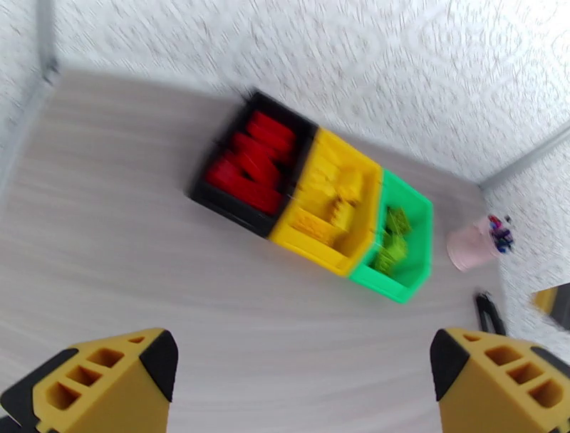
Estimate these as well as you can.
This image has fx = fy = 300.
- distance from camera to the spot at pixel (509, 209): 0.735 m
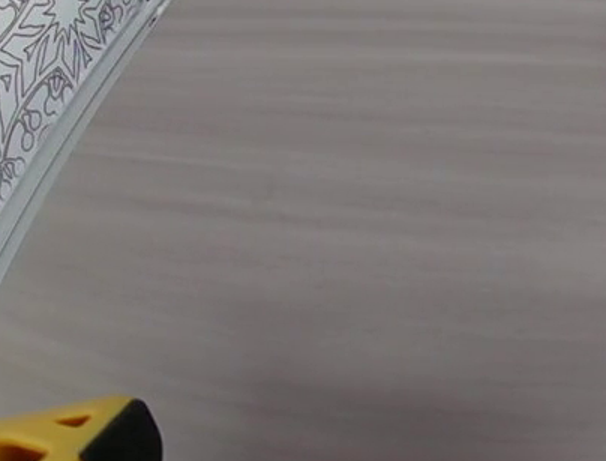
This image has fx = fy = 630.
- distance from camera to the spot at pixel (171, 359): 0.222 m
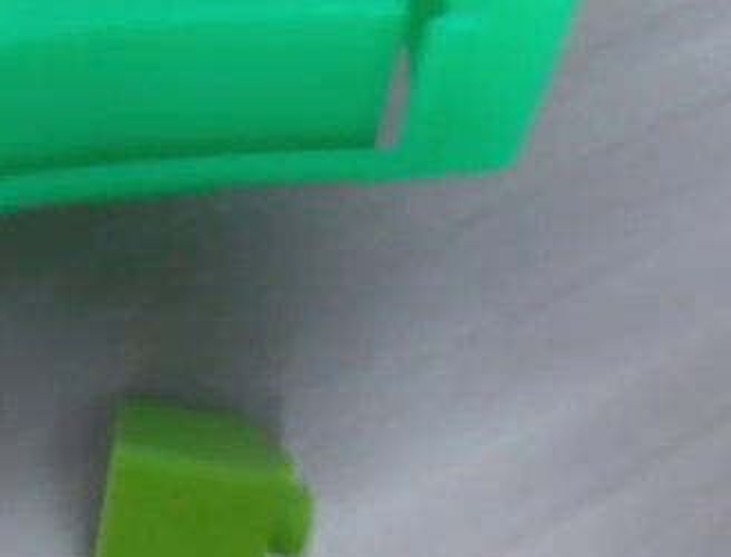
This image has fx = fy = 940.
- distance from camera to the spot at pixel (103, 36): 0.079 m
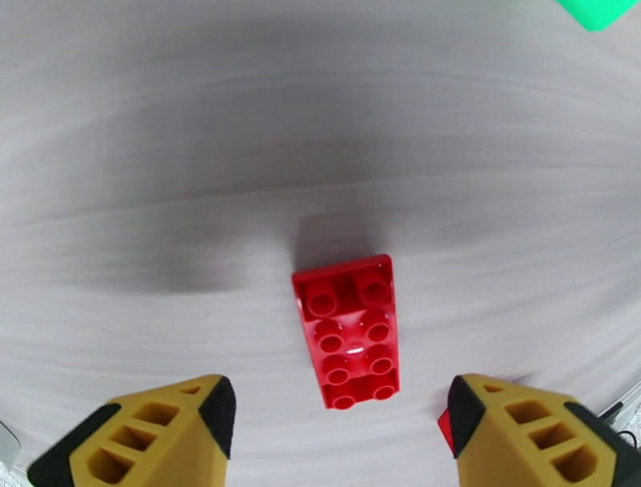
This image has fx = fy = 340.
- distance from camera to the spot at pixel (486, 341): 0.150 m
